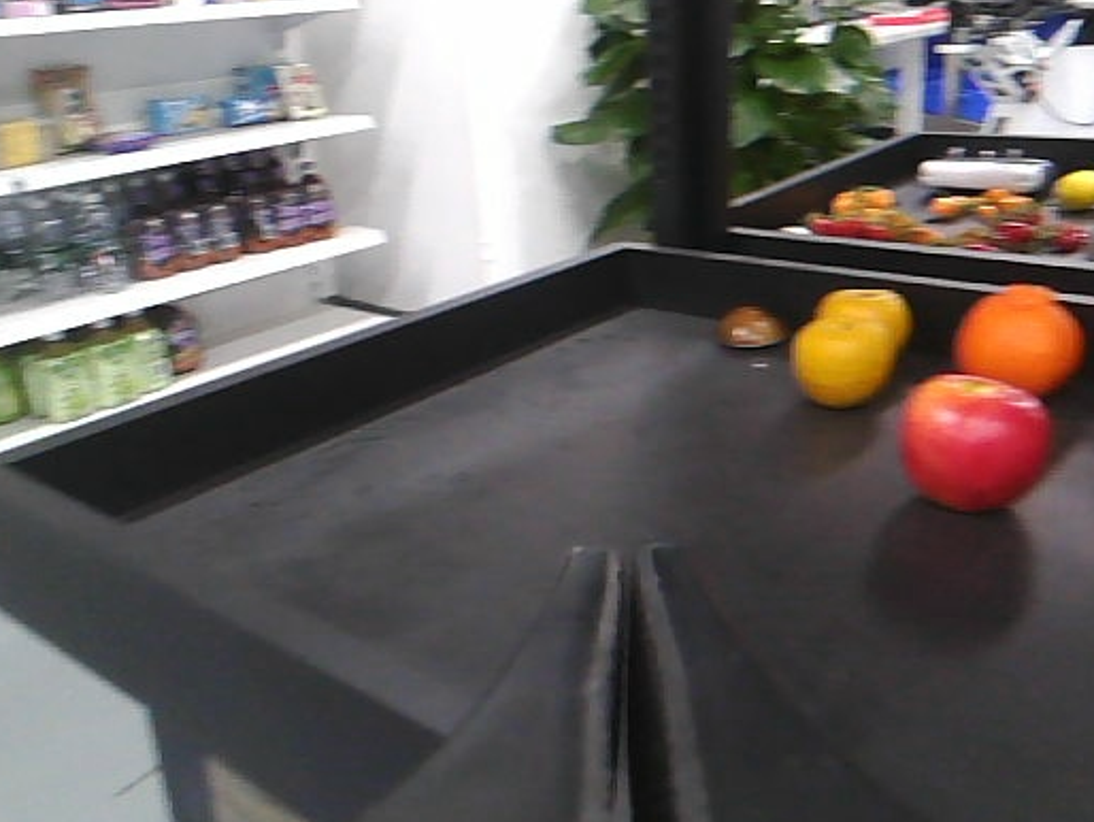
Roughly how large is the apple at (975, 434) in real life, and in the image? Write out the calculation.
Actual size ≈ 9.1 cm
Edge pixels: (956, 510), (989, 379)
Size in the image = √((989 - 956)² + (510 - 379)²) = 135 px
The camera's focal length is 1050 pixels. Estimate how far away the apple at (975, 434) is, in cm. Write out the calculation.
Distance from the camera = focal length × actual size / size in the image = 1050 × 9.1 / 135 = 70.8 cm
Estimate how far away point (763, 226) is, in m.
1.410
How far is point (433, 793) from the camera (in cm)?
7.1
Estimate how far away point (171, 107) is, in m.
2.583
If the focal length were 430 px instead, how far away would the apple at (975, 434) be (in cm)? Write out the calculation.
Distance from the camera = focal length × actual size / size in the image = 430 × 9.1 / 135 = 29.0 cm
